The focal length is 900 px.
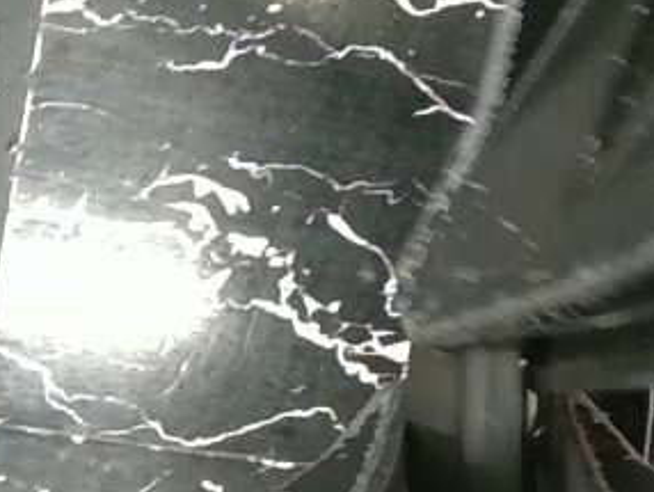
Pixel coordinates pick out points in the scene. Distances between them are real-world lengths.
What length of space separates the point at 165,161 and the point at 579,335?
0.924 feet

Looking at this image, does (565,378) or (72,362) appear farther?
(72,362)

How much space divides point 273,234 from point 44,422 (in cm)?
11.3

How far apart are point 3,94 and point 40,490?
0.15 metres

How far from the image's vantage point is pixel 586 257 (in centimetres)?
7.7

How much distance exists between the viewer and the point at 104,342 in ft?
1.20

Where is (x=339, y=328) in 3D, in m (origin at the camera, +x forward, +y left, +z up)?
(0.375, -0.006, -0.034)

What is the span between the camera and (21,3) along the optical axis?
0.36 meters

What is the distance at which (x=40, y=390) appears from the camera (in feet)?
1.20

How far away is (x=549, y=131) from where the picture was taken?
87 mm

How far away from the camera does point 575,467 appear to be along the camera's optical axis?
0.340 ft

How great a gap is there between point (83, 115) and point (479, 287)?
0.29m

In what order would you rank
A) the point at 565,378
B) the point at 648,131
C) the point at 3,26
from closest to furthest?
1. the point at 648,131
2. the point at 565,378
3. the point at 3,26

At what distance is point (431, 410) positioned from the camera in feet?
0.39

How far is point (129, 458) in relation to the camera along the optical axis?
1.213 feet

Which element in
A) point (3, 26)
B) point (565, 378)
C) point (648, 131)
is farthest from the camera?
point (3, 26)

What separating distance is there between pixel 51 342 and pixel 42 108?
0.09m

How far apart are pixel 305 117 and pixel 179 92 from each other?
4.9 centimetres

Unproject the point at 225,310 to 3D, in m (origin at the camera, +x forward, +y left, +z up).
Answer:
(0.370, 0.039, -0.026)

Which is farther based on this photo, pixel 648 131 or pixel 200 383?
pixel 200 383

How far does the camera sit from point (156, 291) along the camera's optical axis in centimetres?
36.8

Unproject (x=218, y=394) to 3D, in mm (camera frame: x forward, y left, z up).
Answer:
(372, 42, -60)
